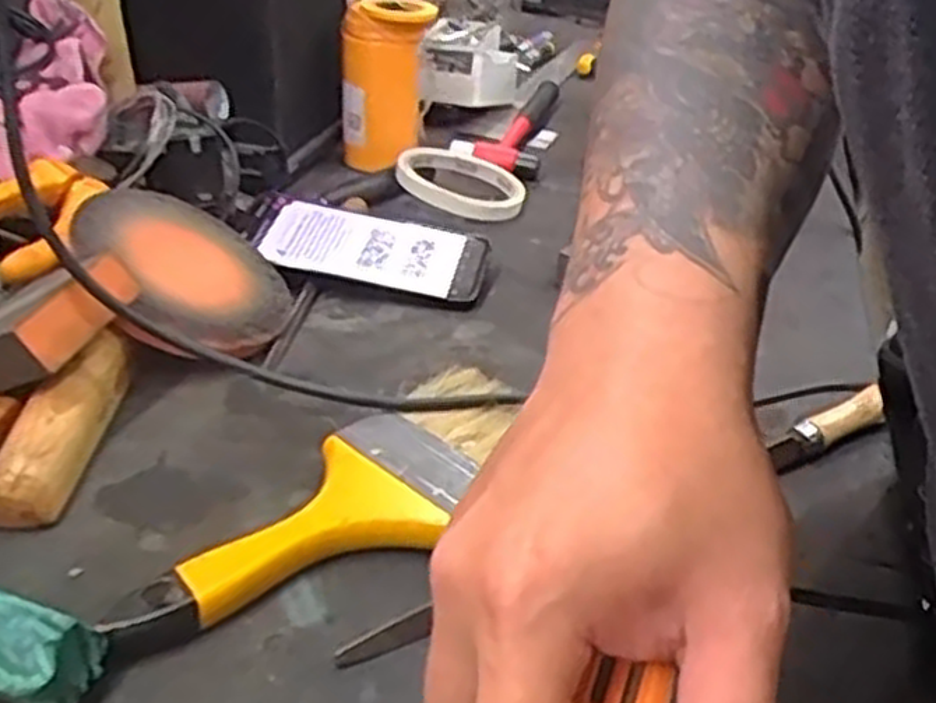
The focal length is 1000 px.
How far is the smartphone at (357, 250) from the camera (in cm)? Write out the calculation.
Opposite edges: (256, 227), (485, 274)
Real size across the line of sight: about 15.4 cm
Size in pixels = sqrt((485 - 256)^2 + (274 - 227)^2) = 234 px
Depth = focal length * real size / size in pixels = 1000 * 15.4 / 234 = 65.8 cm
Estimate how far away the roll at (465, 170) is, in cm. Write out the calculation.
Opposite edges: (396, 161), (523, 207)
Real size across the line of sight: about 10.9 cm
Size in pixels = sqrt((523 - 396)^2 + (207 - 161)^2) = 135 px
Depth = focal length * real size / size in pixels = 1000 * 10.9 / 135 = 80.7 cm
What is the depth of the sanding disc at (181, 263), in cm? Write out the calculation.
Opposite edges: (79, 209), (284, 327)
Real size across the line of sight: about 13.4 cm
Size in pixels = sqrt((284 - 79)^2 + (327 - 209)^2) = 237 px
Depth = focal length * real size / size in pixels = 1000 * 13.4 / 237 = 56.5 cm
